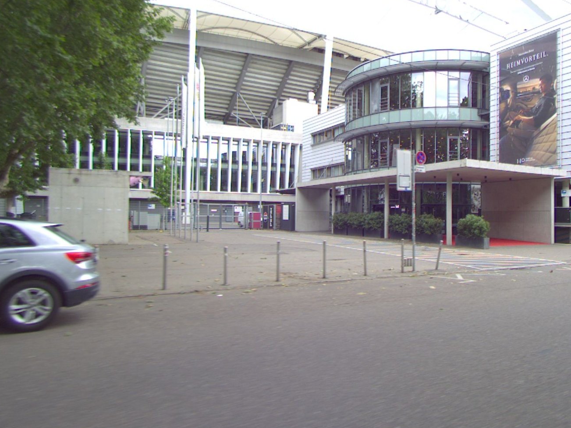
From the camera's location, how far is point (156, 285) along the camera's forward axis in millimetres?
10323

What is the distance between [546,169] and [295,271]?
20929 mm

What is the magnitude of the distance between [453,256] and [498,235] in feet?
48.8

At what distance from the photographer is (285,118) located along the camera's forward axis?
72.4 meters

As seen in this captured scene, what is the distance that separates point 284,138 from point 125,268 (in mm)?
55503

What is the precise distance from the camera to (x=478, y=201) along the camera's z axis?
3366 centimetres

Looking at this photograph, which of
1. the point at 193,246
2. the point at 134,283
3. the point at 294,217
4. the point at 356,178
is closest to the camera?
the point at 134,283

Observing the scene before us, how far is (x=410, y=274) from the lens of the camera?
12.1 meters

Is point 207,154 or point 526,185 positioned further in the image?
point 207,154

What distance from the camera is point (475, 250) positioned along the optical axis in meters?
19.3

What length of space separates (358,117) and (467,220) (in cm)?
1724

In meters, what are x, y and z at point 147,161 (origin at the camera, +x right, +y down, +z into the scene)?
(-19.07, -7.06, 61.70)

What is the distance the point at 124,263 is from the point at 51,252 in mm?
7753

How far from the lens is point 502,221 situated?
30027 millimetres

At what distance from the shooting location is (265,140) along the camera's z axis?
6721 centimetres

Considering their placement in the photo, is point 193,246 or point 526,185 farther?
point 526,185

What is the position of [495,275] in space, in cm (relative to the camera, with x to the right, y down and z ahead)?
(583, 163, 1156)

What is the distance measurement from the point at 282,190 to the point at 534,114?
1378 inches

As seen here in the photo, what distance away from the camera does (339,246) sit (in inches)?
804

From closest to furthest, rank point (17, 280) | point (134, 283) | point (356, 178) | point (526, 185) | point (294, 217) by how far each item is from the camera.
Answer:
point (17, 280) → point (134, 283) → point (526, 185) → point (356, 178) → point (294, 217)

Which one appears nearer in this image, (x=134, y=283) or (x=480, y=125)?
(x=134, y=283)

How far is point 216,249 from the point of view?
18528 millimetres

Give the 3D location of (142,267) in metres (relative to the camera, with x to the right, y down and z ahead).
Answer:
(-4.25, 1.53, 13.36)
